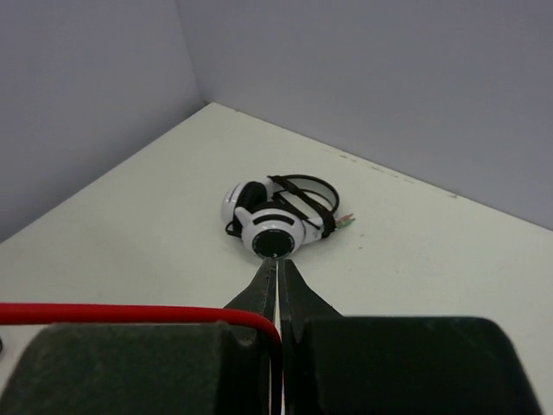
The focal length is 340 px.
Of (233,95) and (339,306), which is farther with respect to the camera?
(233,95)

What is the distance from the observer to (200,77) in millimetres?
901

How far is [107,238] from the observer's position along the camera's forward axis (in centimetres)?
63.2

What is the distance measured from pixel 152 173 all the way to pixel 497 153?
2.176 ft

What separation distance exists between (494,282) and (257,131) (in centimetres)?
57.4

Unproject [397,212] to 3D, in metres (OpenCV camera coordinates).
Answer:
(0.211, 0.004, 0.615)

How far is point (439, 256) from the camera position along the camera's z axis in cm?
54.7

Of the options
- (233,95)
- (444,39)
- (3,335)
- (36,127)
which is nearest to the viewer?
(444,39)

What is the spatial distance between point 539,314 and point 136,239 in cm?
65.2

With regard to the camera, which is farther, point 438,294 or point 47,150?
point 47,150

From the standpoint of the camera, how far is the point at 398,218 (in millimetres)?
605

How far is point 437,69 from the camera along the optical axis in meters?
0.514

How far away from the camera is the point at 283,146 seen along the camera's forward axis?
77.1 centimetres

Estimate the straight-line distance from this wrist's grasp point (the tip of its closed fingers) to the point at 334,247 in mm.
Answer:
438

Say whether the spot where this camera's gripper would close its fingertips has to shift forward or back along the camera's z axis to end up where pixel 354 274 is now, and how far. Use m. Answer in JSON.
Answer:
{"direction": "forward", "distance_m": 0.389}

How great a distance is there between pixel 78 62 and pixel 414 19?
62.1cm

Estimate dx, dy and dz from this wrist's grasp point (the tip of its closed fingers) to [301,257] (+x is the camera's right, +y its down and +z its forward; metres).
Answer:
(0.036, 0.055, 0.419)

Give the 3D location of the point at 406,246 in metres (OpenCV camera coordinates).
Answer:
(0.209, 0.061, 0.564)

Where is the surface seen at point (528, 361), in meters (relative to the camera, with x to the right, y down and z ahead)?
(0.318, 0.195, 0.431)

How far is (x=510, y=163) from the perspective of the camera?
0.534m

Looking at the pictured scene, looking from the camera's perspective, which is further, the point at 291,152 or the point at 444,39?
the point at 291,152

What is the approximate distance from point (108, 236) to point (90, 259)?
54 millimetres

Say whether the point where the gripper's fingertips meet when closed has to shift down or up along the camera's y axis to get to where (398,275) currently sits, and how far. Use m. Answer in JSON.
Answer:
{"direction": "down", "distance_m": 0.079}

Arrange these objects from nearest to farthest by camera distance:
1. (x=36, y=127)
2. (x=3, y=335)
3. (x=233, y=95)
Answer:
(x=3, y=335) → (x=36, y=127) → (x=233, y=95)

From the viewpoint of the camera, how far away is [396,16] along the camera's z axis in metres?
0.503

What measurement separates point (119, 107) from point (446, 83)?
26.51 inches

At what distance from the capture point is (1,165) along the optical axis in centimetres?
63.1
